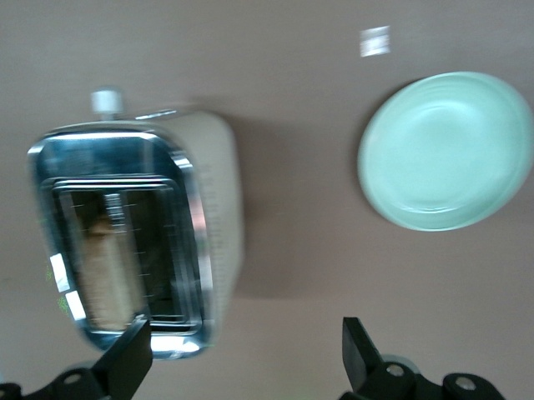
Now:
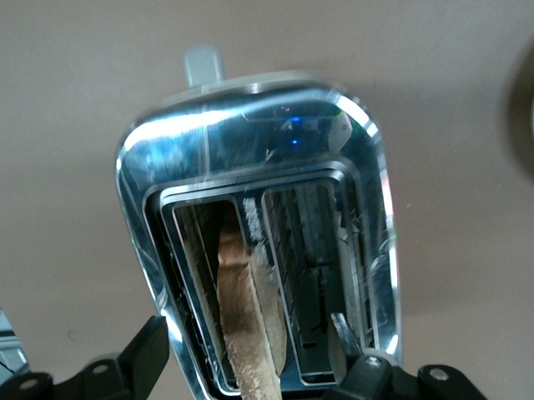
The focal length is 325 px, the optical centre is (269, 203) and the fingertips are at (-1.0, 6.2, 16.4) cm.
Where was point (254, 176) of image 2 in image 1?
[115, 180]
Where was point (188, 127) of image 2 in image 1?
[73, 143]
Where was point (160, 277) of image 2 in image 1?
[54, 236]
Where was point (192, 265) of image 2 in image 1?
[80, 230]
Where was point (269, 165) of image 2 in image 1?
[123, 174]
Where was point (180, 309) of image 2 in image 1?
[67, 258]
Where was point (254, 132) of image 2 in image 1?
[113, 153]
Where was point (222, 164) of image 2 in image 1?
[93, 170]
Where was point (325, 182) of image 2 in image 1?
[160, 191]
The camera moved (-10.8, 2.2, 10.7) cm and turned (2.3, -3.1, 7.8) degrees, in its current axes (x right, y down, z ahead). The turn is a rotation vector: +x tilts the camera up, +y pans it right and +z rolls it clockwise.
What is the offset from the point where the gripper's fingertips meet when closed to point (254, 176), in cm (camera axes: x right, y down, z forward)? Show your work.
In image 1: (115, 180)
Lens distortion: small
Corrected for the turn = (115, 180) rotated by (-2.3, 3.1, -7.8) degrees = (135, 213)
Parallax in x = 135 - 254 = -119 px
Pixels from centre = 135 - 269 = -134 px
Depth = (focal length · move right - pixels from centre · move ahead) / parallax = (325 · (-10.8) - (-134) · 10.7) / (-119) = (-3510 - (-1433.8)) / (-119) = -2076.2 / (-119) = 17.4 cm
Right of the camera = (x - centre x) · depth / focal length = (254 - 269) · 17.4 / 325 = -0.8 cm
Down from the camera = (y - centre y) · depth / focal length = (176 - 203) · 17.4 / 325 = -1.4 cm
Offset = (right, down, depth) - fingertips = (-0.8, -1.4, 17.4) - (-1.0, 6.2, 16.4) = (0.2, -7.6, 1.0) cm
Between the fingers? no
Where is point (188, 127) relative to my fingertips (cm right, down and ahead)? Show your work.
In image 1: (73, 143)
Lens distortion: small
Corrected for the turn = (73, 143) rotated by (-2.3, 3.1, -7.8) degrees = (92, 183)
Parallax in x = 92 - 188 = -96 px
Pixels from centre = 92 - 269 = -177 px
Depth = (focal length · move right - pixels from centre · move ahead) / parallax = (325 · (-10.8) - (-177) · 10.7) / (-96) = (-3510 - (-1893.9)) / (-96) = -1616.1 / (-96) = 16.8 cm
Right of the camera = (x - centre x) · depth / focal length = (188 - 269) · 16.8 / 325 = -4.2 cm
Down from the camera = (y - centre y) · depth / focal length = (127 - 203) · 16.8 / 325 = -3.9 cm
Offset = (right, down, depth) - fingertips = (-4.2, -3.9, 16.8) - (-1.0, 6.2, 16.4) = (-3.2, -10.1, 0.4) cm
Between the fingers? no
